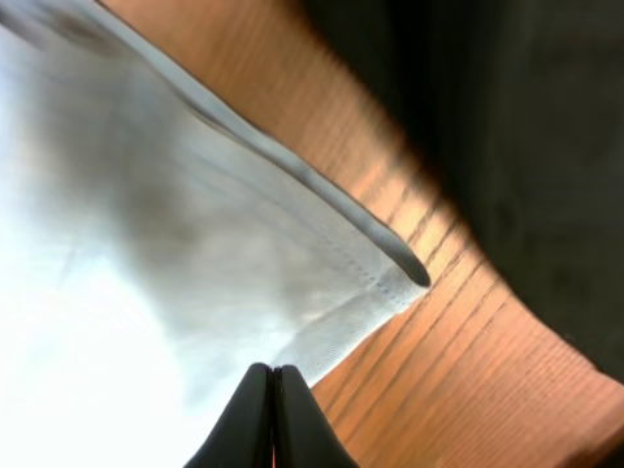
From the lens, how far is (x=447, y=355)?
0.577 feet

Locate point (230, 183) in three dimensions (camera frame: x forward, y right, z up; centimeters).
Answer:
(12.6, -2.5, 1.5)

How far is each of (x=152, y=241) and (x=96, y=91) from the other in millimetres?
46

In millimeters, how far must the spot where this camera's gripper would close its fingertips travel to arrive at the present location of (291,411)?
27

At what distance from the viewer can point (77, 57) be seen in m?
0.103

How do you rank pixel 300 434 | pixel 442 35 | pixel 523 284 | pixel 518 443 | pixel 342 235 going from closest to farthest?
pixel 300 434, pixel 442 35, pixel 342 235, pixel 523 284, pixel 518 443

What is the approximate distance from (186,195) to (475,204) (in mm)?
93

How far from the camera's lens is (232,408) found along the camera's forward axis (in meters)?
0.070

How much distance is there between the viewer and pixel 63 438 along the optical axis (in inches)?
6.01

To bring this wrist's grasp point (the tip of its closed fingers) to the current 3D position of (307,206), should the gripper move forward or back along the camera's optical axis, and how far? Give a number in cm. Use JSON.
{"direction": "forward", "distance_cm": 3.9}

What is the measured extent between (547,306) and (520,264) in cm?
2.4

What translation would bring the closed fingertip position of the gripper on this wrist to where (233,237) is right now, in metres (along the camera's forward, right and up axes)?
(0.038, -0.016, 0.033)

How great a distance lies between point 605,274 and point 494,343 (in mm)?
46

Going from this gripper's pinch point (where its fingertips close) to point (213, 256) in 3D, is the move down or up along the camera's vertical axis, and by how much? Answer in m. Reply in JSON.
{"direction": "up", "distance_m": 0.027}

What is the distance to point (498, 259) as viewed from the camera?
156 mm

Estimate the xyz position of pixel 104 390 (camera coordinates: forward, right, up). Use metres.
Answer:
(0.148, -0.076, -0.058)

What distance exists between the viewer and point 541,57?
0.128m

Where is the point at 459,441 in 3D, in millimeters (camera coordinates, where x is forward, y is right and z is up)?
(202, 68, -96)

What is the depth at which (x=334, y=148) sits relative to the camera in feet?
0.419

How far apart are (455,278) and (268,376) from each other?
97 mm

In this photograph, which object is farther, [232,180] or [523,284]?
[523,284]

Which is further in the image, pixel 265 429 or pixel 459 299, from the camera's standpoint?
pixel 459 299

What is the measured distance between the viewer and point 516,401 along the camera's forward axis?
0.645ft

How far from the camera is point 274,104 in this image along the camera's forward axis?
119 millimetres

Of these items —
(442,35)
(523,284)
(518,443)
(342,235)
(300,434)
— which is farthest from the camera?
(518,443)

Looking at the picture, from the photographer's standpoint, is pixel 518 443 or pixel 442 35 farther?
pixel 518 443

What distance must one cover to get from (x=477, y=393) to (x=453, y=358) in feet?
0.088
